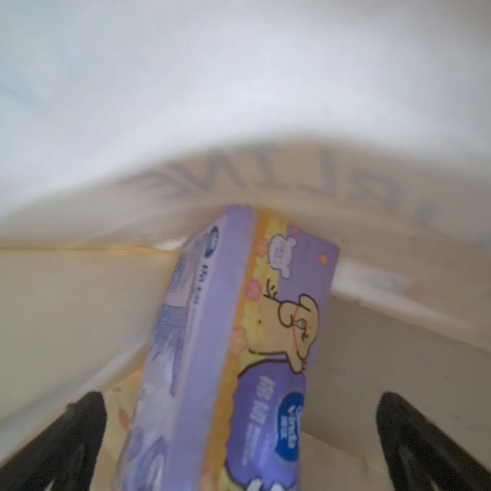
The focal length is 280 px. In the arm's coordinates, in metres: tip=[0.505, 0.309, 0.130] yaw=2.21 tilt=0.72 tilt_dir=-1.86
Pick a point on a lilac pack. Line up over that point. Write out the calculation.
Lilac pack: pixel (238, 340)
Spot straight below the gripper: (240, 404)
Error right in the picture ≈ -0.001 m
Error up in the picture ≈ 0.021 m
Picture right, in the arm's axes = (cos(yaw), sin(yaw)) = (cos(2.21), sin(2.21)) = (-0.597, 0.803)
Picture up, in the arm's axes = (-sin(yaw), cos(yaw)) = (-0.803, -0.597)
Move = error right * picture right + error up * picture up = -0.001 * (-0.597, 0.803) + 0.021 * (-0.803, -0.597) = (-0.016, -0.013) m
Target = tip + move = (0.505, 0.309) + (-0.016, -0.013) = (0.489, 0.296) m
Distance to move = sqrt((-0.016)^2 + (-0.013)^2) = 0.021 m
Lined up before moving (within 0.02 m)? 0.021 >= 0.02, so no
